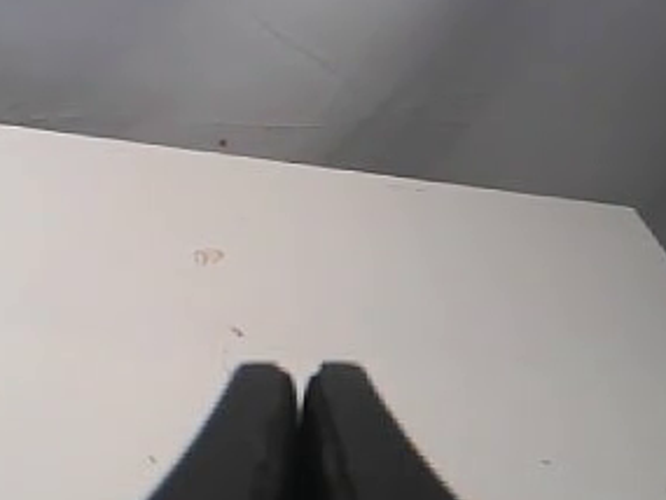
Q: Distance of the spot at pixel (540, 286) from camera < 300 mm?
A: nope
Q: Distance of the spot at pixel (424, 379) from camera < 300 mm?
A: nope
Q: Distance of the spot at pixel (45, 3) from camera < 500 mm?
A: nope
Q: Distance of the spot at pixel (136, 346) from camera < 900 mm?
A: yep
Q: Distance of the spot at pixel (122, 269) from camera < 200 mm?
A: nope
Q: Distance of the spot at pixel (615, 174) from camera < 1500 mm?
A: yep
